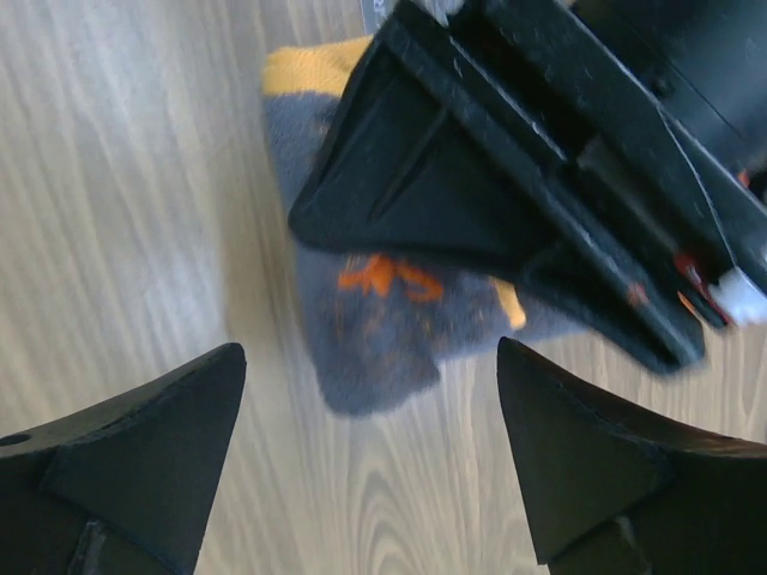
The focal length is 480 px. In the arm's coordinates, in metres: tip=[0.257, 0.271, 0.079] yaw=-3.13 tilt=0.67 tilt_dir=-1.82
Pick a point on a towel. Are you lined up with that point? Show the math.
Towel: at (387, 316)
Where the gripper would land if lowered straight down: (359, 331)
Offset right in the picture ≈ 0.011 m
Offset up in the picture ≈ 0.004 m
Picture right, in the arm's axes = (cos(yaw), sin(yaw)) = (cos(-3.13), sin(-3.13)) = (-1.000, -0.012)
Picture up, in the arm's axes = (-sin(yaw), cos(yaw)) = (0.012, -1.000)
Move = offset right × picture right + offset up × picture up = 0.011 × (-1.000, -0.012) + 0.004 × (0.012, -1.000) = (-0.011, -0.004) m
Target = tip + move = (0.257, 0.271) + (-0.011, -0.004) = (0.246, 0.267) m
Length of the move = √((-0.011)² + (-0.004)²) = 0.012 m
Lined up (within 0.02 m)? 0.012 < 0.02, so yes
